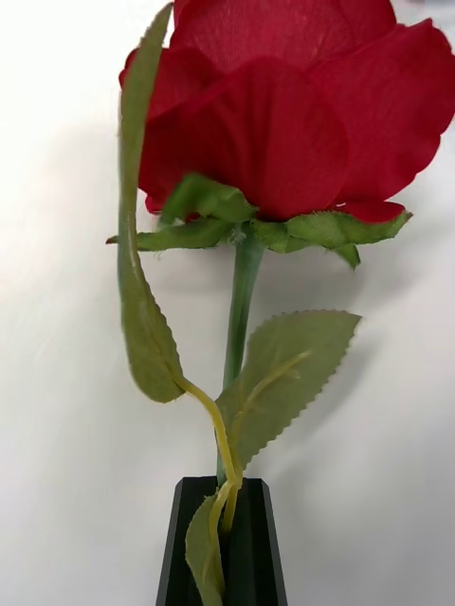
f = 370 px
**please estimate depth for the surface at 39,341
I need it in inches. Return JSON.**
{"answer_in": 5.5}

**Tell me the distance from the camera to the surface at 438,401. I need it in inches. Return JSON.**
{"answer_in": 5.2}

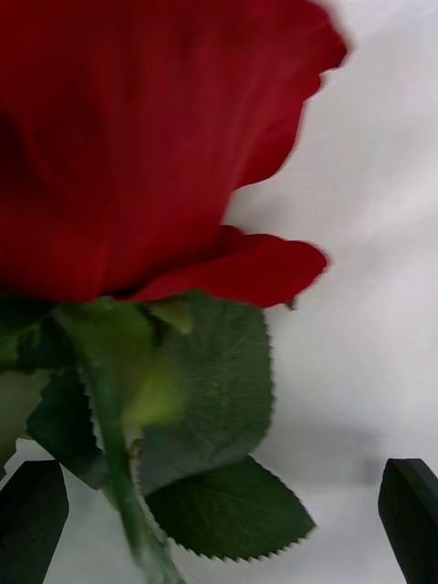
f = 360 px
**please estimate depth for the surface at 349,549
I need it in inches. Return JSON.**
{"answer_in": 4.6}

**Tell me the distance from the camera to the surface at 380,350. I need it in inches. Return JSON.**
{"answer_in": 3.9}

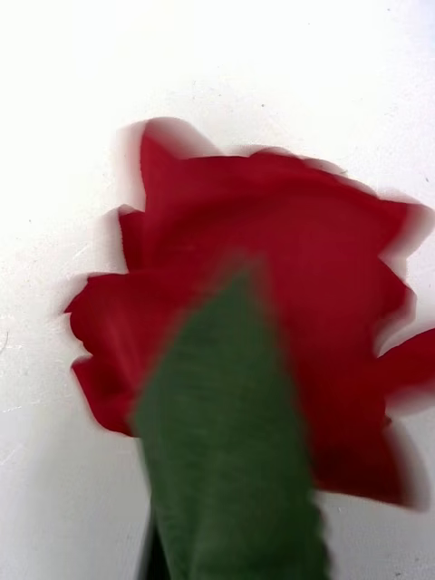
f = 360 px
**please estimate depth for the surface at 181,46
I need it in inches. Return JSON.**
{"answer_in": 6.0}

**Tell me the distance from the camera to the surface at 17,277. I need it in inches. Return JSON.**
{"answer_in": 4.9}

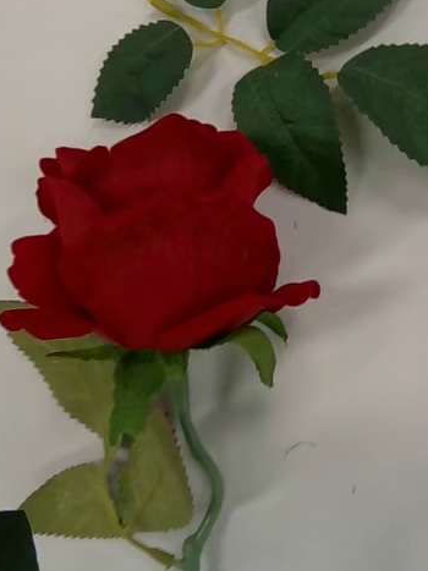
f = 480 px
**please estimate depth for the bloom at 155,230
I need it in inches. Return JSON.**
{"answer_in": 4.6}

**Tell me the distance from the camera to the leaf sprig at 302,51. I need it in inches. Return JSON.**
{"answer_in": 6.2}

